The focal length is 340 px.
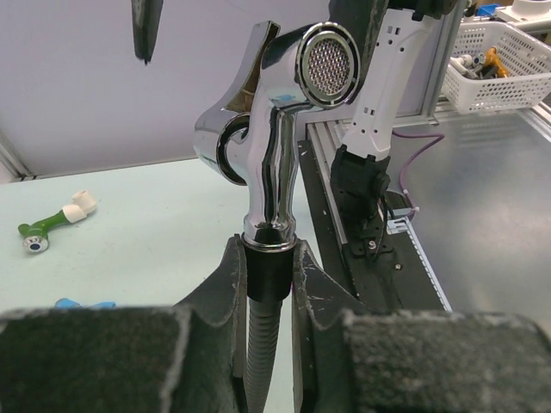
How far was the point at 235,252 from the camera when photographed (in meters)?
0.124

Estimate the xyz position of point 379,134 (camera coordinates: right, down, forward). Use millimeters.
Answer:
(143, -106, 476)

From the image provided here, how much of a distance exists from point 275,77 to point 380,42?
15.86 inches

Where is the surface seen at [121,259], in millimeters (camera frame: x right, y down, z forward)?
(-281, 90, 600)

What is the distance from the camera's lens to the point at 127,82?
0.716 meters

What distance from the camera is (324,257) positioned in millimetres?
568

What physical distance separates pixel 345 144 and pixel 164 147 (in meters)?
0.510

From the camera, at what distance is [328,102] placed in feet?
0.325

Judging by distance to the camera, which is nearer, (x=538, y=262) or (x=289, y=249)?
(x=289, y=249)

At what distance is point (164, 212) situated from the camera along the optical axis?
67.4 cm

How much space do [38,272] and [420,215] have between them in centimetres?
69.5

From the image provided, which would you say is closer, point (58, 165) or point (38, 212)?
point (38, 212)

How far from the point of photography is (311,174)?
71.9 centimetres

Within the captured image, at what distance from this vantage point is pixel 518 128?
2.513ft

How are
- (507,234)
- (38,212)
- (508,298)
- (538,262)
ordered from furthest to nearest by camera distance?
(38,212) > (507,234) > (538,262) > (508,298)

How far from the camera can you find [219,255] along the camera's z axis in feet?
1.930

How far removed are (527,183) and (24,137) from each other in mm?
1092

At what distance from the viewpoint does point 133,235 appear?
2.089ft

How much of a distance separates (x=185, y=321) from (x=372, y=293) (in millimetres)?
508

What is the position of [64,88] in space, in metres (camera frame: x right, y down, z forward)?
(-0.458, -0.258, 0.711)

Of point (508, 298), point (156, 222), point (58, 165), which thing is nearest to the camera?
point (508, 298)

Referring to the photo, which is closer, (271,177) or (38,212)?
(271,177)

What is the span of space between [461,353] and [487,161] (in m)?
0.792
